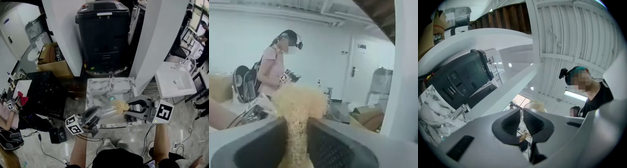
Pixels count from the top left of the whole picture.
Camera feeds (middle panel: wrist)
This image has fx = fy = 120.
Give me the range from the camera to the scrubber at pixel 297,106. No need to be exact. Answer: 11 cm
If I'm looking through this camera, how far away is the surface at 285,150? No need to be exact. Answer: 11 cm
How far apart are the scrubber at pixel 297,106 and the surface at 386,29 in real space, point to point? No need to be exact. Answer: 267 cm
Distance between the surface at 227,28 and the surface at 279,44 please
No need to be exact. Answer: 307 cm
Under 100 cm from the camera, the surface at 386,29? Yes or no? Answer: no
